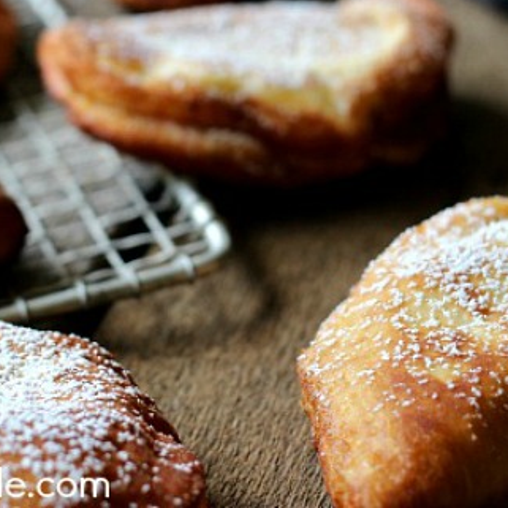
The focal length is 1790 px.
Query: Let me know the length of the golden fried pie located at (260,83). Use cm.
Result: 10.3 cm
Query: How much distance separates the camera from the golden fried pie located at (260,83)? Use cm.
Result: 45.8 cm
